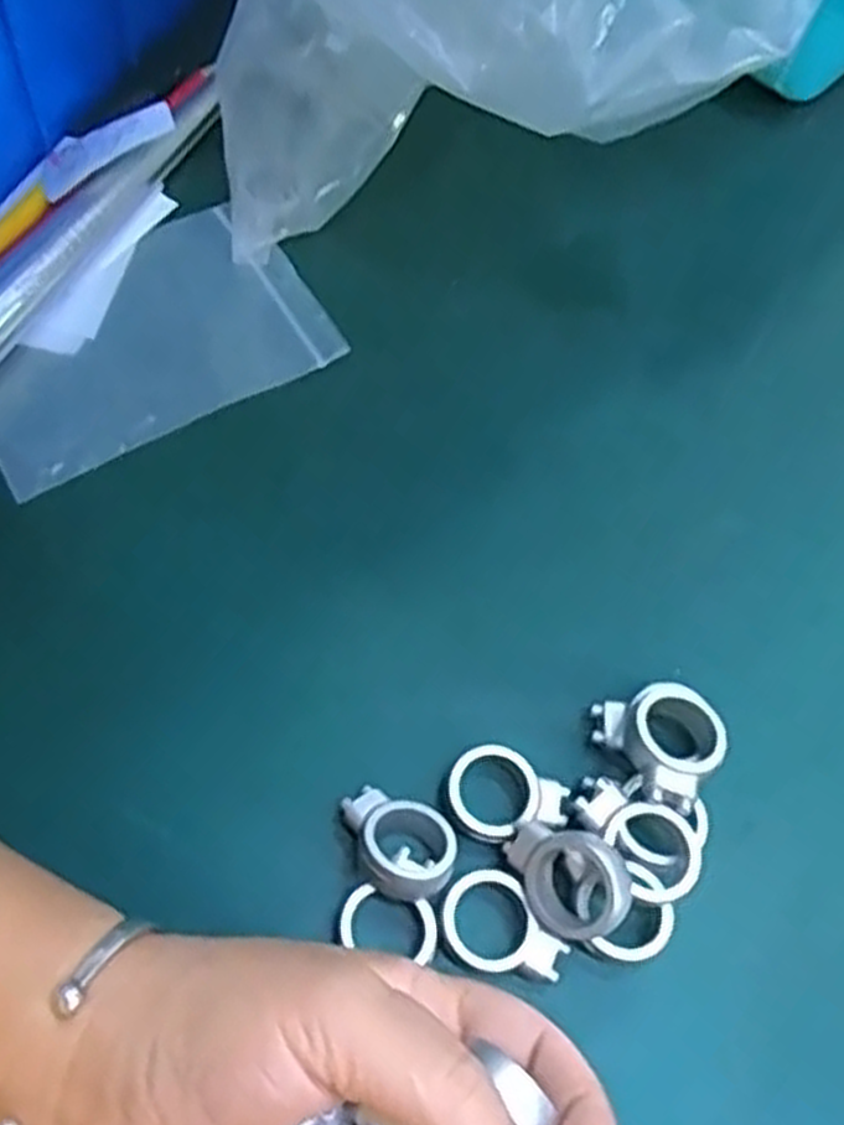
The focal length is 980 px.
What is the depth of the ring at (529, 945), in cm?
26.1
